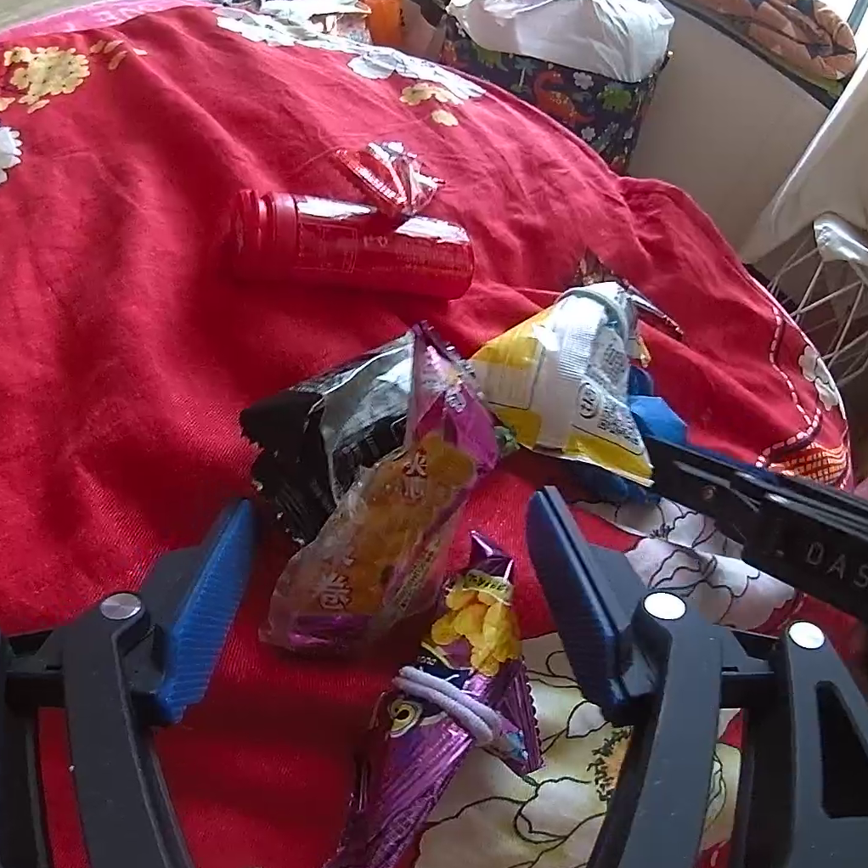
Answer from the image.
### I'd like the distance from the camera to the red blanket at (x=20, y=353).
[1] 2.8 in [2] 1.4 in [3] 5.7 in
3

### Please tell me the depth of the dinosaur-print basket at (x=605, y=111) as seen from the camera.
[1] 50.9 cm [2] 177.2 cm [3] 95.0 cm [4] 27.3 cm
3

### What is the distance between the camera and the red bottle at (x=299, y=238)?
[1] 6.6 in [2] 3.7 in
1

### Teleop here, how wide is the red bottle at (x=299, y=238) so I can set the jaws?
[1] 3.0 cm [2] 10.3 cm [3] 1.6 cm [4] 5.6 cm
1

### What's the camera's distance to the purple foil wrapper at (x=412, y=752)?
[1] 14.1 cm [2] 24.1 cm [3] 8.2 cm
3

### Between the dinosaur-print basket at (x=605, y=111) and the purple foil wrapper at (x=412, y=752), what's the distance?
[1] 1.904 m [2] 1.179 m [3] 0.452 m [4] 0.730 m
2

